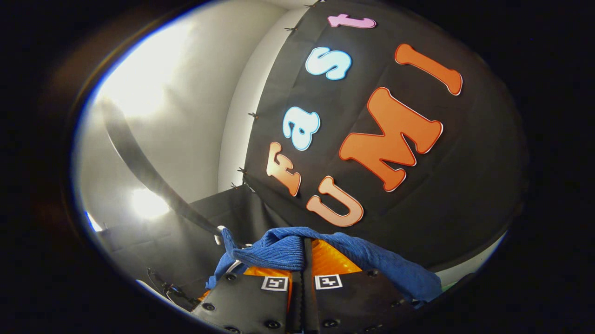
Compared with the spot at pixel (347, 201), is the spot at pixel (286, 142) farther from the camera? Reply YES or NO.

YES.

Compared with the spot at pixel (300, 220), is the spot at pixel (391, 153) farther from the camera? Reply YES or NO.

NO.

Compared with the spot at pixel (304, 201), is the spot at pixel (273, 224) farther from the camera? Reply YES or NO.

YES.

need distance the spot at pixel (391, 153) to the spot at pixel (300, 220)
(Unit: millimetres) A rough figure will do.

679

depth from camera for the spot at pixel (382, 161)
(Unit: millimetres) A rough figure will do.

527

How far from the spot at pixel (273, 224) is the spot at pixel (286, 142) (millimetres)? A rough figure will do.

696

